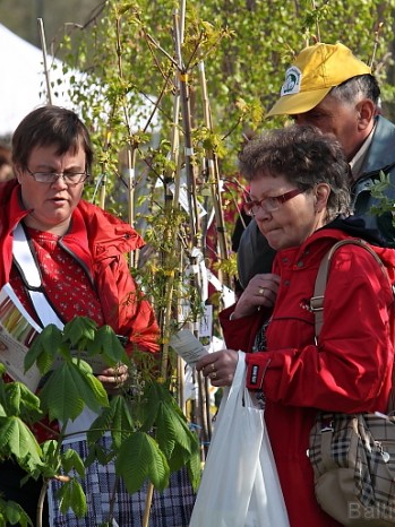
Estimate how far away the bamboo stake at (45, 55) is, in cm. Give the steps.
Opposite edges: (40, 17), (50, 105)
Actual size ≈ 32.5 cm
Size in the image = √((50 - 40)² + (105 - 17)²) = 89 px
Focal length ≈ 2230 px
Distance = focal length · actual size / size in the image = 2230 · 32.5 / 89 = 814.3 cm
